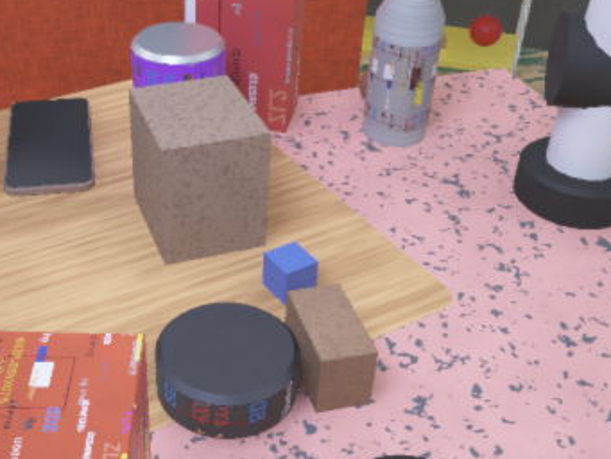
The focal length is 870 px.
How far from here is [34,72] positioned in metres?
1.069

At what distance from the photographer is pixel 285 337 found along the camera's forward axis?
514mm

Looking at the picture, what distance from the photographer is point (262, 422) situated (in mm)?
489

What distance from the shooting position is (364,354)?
497mm

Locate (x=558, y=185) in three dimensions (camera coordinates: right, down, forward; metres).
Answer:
(0.187, -0.033, 0.674)

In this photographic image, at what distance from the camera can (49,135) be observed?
734 mm

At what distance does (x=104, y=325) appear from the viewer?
0.560 meters

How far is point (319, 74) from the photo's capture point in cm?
123.8

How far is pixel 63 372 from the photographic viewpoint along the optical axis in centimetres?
27.4

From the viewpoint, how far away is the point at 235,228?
2.035 feet
